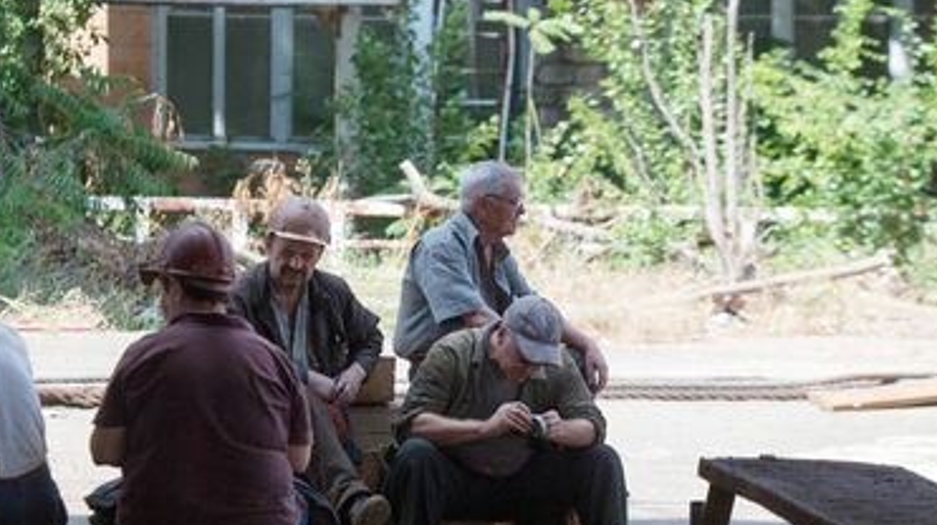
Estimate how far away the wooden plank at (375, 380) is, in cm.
1060.2
